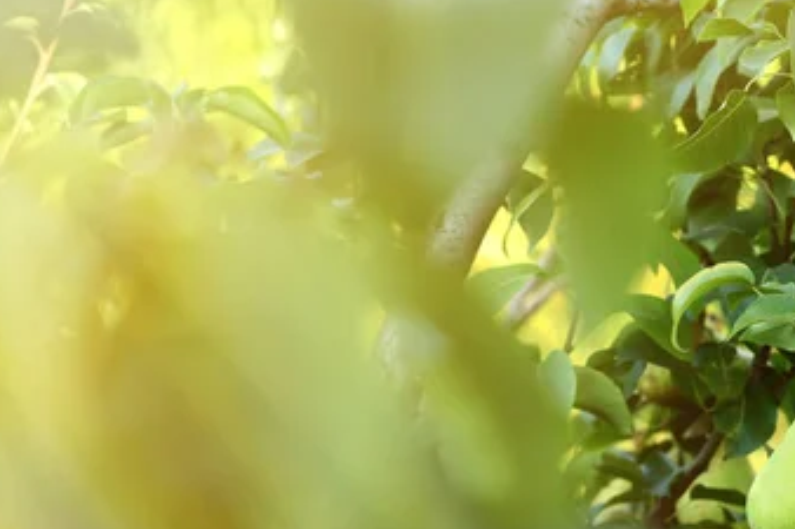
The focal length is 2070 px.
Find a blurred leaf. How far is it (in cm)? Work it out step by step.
Pixel: (605, 212)
Edges: (603, 316), (610, 111)
Span in pixels = sqrt((610 - 603)^2 + (316 - 111)^2) = 205 px
Actual span ≈ 5.7 cm
Depth = focal length * actual span / span in pixels = 2070 * 5.7 / 205 = 57.6 cm
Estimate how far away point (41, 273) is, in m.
0.555
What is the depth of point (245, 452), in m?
0.548
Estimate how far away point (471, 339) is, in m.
0.560
